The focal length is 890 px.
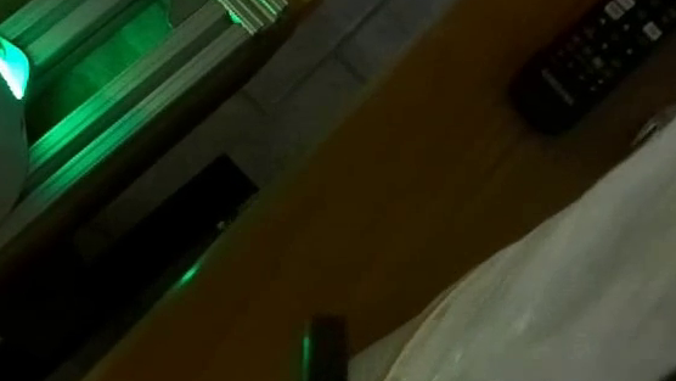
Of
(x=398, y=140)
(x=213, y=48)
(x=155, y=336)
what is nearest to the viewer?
(x=155, y=336)

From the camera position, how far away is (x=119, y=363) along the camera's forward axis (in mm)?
454

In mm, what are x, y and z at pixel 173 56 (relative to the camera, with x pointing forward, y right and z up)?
(605, -110, 89)

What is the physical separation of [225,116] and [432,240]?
0.940 metres

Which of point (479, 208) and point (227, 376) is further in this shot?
point (479, 208)

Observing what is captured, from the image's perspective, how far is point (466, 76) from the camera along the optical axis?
1.728 feet

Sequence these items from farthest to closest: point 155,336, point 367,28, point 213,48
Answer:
point 367,28 > point 213,48 > point 155,336

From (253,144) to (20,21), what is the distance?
810 millimetres

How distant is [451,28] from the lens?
0.532m

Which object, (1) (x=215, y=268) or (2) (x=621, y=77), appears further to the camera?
(2) (x=621, y=77)

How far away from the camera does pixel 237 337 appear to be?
0.468m

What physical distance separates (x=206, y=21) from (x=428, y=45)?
169mm

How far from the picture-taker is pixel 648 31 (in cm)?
52.8

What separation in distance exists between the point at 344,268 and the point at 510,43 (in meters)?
0.170

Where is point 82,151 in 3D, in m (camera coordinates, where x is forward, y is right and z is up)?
(0.580, -0.166, 0.025)

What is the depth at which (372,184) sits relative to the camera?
0.502m

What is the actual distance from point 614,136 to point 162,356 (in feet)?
0.959

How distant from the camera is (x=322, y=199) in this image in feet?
1.622

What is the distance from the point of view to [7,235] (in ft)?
1.828

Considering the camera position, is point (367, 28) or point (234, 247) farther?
point (367, 28)

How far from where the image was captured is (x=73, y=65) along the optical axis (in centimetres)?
61.1

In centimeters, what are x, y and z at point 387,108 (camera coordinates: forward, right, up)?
(51.4, 2.8, 4.6)

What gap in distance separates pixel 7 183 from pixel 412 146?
24.1cm
